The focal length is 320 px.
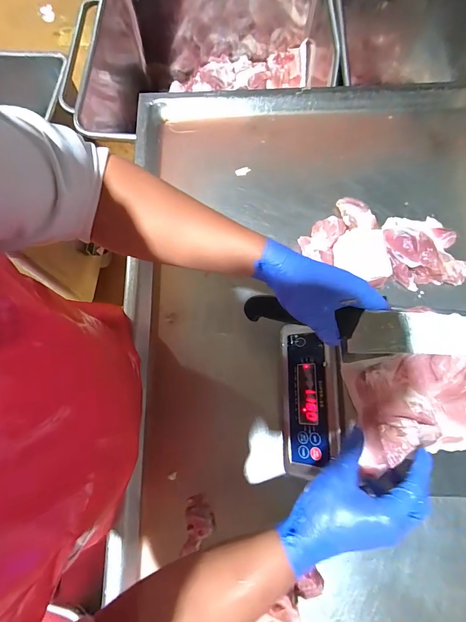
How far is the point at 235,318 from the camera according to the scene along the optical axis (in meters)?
0.687

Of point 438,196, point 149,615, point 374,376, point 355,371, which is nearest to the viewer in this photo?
point 149,615

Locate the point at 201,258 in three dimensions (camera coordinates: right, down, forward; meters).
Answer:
(-0.033, -0.056, 0.337)

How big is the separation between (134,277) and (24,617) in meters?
0.445

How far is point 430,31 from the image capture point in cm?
112.9

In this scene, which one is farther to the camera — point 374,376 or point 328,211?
point 328,211

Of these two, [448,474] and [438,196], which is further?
[438,196]

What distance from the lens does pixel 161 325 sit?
1.846 feet

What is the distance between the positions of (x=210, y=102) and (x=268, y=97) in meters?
0.119

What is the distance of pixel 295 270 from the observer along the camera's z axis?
1.066 feet

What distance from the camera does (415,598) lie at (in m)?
0.453

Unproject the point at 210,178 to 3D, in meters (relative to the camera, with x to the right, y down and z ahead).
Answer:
(-0.043, -0.258, 0.625)

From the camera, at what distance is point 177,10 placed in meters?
1.098

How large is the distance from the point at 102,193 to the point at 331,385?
0.368 meters

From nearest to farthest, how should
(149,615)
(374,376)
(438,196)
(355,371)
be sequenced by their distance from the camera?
(149,615), (374,376), (355,371), (438,196)

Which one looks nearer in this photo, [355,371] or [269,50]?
[355,371]

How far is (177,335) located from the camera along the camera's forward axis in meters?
0.567

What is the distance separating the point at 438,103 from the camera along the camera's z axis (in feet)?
2.111

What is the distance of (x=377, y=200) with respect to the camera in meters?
0.599

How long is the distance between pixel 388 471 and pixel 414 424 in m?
0.072

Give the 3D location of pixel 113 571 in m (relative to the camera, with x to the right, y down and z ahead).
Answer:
(-0.151, 0.328, 0.412)

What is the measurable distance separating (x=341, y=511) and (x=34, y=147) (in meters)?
0.414

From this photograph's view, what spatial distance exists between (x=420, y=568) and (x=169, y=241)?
1.873 feet
